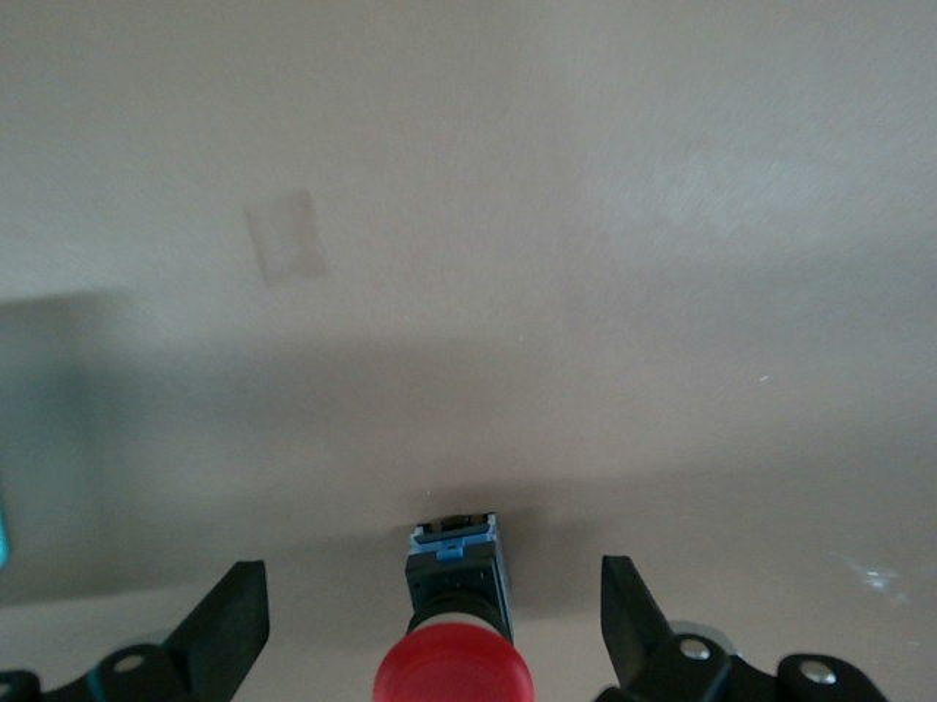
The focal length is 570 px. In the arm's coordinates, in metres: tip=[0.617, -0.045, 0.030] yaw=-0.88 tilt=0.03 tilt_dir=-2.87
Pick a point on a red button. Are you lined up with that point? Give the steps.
Red button: pixel (447, 661)
Spot straight below the gripper: (437, 571)
Offset right in the picture ≈ 0.004 m
Offset up in the picture ≈ -0.006 m
Picture right, in the arm's axes = (cos(yaw), sin(yaw)) = (cos(-0.88), sin(-0.88)) = (0.637, -0.771)
Picture up, in the arm's axes = (-sin(yaw), cos(yaw)) = (0.771, 0.637)
Move = offset right * picture right + offset up * picture up = 0.004 * (0.637, -0.771) + (-0.006) * (0.771, 0.637) = (-0.002, -0.007) m
Target = tip + move = (0.617, -0.045) + (-0.002, -0.007) = (0.615, -0.052) m
Distance to move = sqrt((-0.002)^2 + (-0.007)^2) = 0.007 m
Lined up (within 0.02 m)? 0.007 < 0.02, so yes
